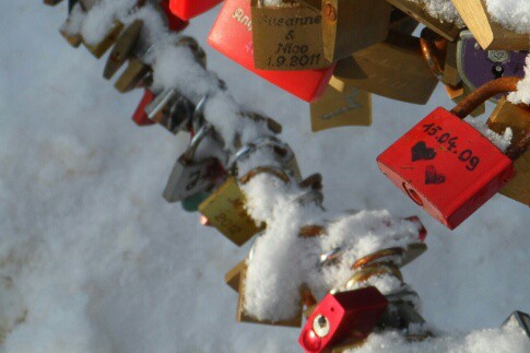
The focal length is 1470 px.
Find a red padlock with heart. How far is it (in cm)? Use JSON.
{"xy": [447, 165], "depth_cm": 49.2}
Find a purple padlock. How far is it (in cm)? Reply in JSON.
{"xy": [485, 62], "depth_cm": 54.8}
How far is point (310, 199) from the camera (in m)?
0.739
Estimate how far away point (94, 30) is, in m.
0.881
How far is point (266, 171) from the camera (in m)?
0.761
